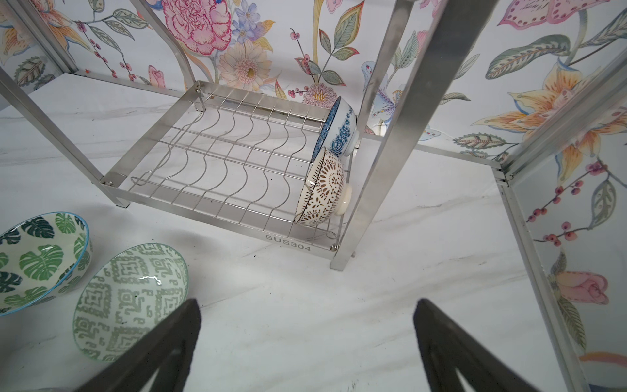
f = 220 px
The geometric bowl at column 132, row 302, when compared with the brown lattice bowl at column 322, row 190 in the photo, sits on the left.
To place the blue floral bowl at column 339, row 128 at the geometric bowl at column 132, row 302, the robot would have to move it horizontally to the left in the image.
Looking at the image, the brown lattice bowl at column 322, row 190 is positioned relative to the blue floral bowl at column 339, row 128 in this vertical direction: down.
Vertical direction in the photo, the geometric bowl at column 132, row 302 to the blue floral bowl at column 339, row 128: up.
